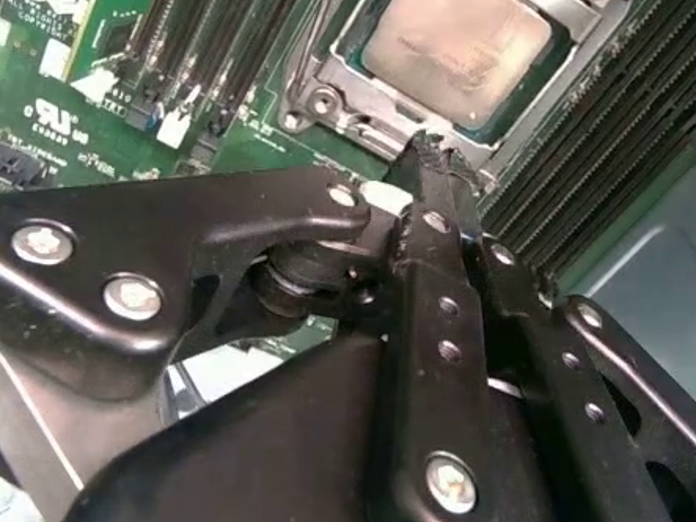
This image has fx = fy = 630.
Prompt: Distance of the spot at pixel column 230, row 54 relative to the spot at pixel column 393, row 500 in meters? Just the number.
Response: 0.15

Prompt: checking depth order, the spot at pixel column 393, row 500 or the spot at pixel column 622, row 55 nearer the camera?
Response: spot at pixel column 393, row 500

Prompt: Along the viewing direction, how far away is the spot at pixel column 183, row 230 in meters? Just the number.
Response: 0.09

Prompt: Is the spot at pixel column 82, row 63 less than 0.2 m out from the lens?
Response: Yes.

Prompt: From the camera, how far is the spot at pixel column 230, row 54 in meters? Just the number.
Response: 0.18

